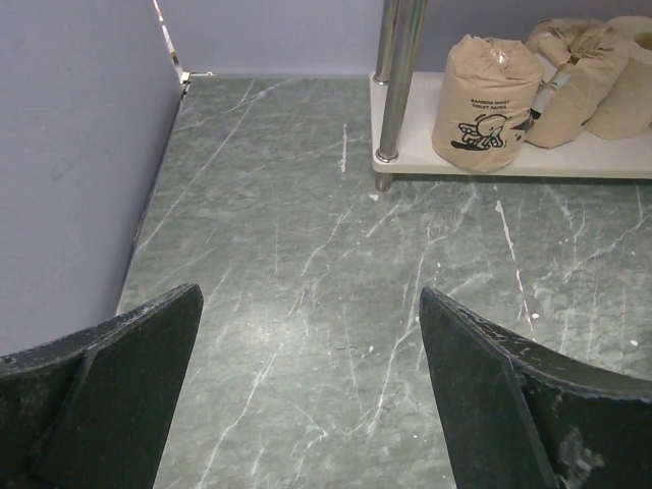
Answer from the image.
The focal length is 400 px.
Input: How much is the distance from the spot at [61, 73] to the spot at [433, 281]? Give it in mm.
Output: 480 millimetres
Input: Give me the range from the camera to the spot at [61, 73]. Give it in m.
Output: 0.413 metres
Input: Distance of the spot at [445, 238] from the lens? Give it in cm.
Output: 54.0 centimetres
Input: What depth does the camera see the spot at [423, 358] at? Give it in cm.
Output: 45.7 centimetres
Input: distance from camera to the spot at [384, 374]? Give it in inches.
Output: 17.6 inches
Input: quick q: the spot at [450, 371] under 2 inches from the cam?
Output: nope
